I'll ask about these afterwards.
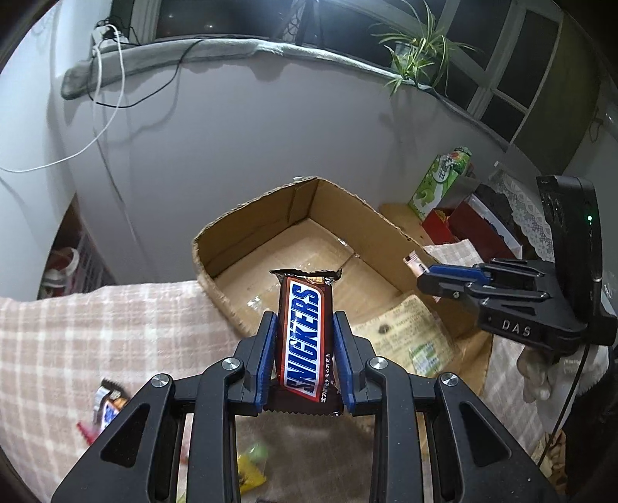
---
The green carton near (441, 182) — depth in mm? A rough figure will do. 694 millimeters.
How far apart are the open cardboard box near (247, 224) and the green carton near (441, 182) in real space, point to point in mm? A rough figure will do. 745 millimeters.
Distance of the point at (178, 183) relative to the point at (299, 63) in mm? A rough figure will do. 388 millimeters.
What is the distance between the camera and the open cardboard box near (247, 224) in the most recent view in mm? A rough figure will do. 212 millimeters.
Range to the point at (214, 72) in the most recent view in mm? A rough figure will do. 328 millimeters.
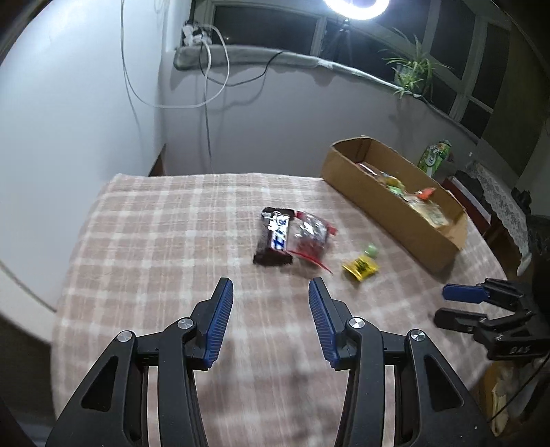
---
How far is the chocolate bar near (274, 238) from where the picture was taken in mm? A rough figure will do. 218 millimeters.
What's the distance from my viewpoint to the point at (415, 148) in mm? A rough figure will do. 752 millimeters.
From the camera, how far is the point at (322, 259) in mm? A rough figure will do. 233 millimeters.
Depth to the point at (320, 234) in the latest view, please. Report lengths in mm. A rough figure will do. 214 millimeters.
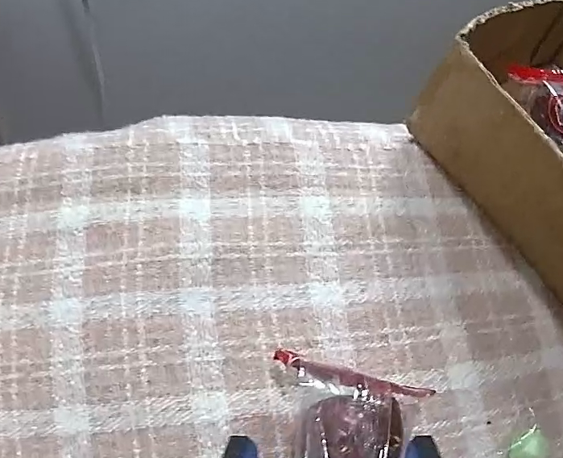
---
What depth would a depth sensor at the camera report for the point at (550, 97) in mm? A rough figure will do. 210 millimeters.
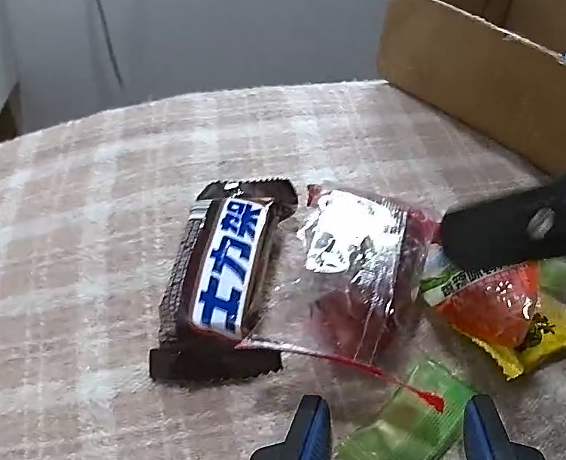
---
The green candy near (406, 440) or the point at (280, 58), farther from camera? The point at (280, 58).
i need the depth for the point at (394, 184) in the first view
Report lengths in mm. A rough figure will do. 745 millimeters.
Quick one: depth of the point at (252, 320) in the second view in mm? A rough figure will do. 175 millimeters.
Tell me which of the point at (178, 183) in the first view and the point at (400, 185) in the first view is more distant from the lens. The point at (400, 185) in the first view.
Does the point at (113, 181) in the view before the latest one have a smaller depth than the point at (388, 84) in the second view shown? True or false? True.
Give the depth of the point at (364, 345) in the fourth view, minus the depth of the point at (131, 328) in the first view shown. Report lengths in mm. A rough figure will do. -39 millimeters.
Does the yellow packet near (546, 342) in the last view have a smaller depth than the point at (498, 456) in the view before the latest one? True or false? True.
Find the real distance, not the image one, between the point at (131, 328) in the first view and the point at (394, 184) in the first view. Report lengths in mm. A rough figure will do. 805 millimeters.
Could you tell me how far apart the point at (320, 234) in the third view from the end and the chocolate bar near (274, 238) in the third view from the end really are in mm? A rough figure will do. 48 millimeters.
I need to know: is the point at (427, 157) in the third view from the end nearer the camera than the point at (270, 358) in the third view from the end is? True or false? False.
